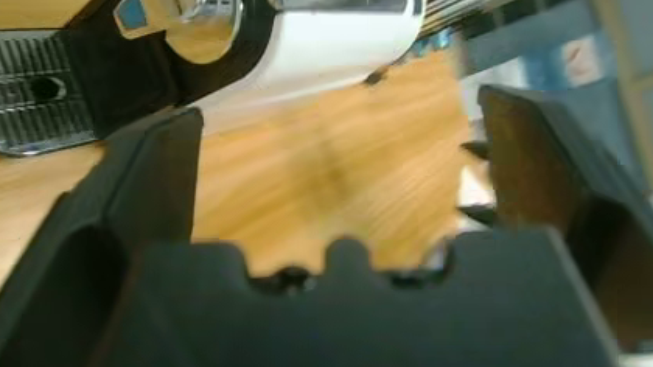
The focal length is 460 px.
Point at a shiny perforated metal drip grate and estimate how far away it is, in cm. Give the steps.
Position in the image: (16, 92)
Edges: (0, 32), (34, 153)
Size in the image = sqrt((34 - 0)**2 + (153 - 32)**2) = 126 px
Real size ~ 8.0 cm
Distance from the camera = focal length * real size / size in the image = 460 * 8.0 / 126 = 29.2 cm
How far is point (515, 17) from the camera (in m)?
2.318
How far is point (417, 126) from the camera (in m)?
0.852
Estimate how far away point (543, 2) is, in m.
2.240
